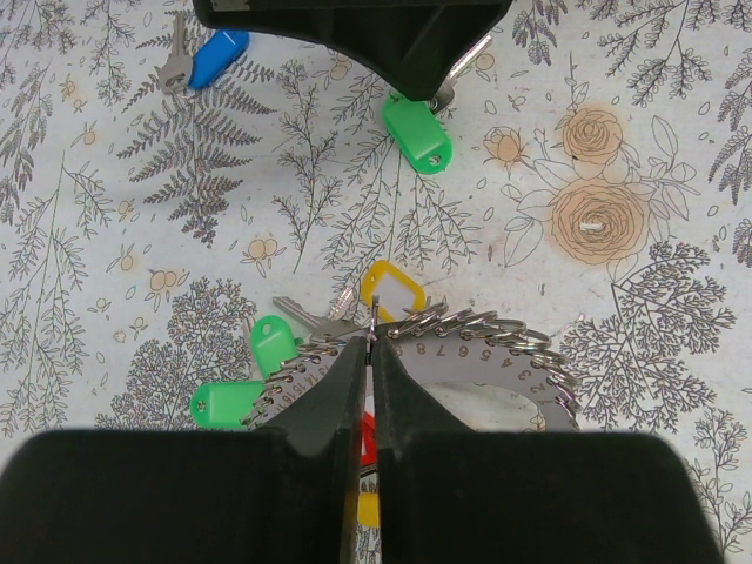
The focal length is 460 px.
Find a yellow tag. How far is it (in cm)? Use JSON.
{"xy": [397, 293], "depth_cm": 21.0}
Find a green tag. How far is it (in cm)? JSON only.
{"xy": [418, 134], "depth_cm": 21.9}
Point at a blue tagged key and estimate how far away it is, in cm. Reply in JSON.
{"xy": [228, 44], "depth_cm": 25.8}
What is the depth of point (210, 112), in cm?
25.9
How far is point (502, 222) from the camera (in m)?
0.212
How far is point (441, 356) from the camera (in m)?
0.149
